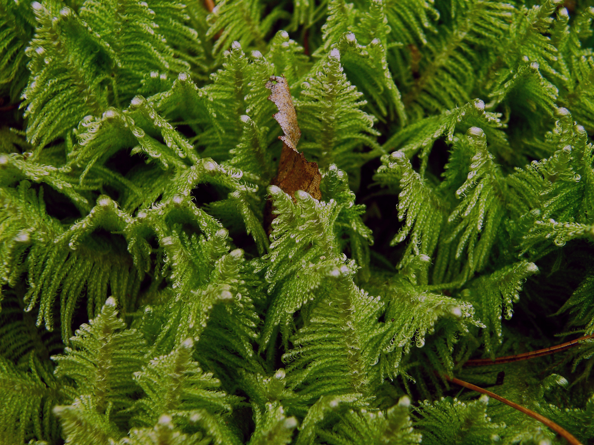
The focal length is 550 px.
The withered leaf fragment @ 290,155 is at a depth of 9.7 centimeters.
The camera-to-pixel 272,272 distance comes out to 8.9 centimeters.
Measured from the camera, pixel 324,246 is 8.6 centimeters away.
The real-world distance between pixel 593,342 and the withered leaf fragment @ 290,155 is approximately 6.0 centimeters.
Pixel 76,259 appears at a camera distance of 9.5 centimeters.
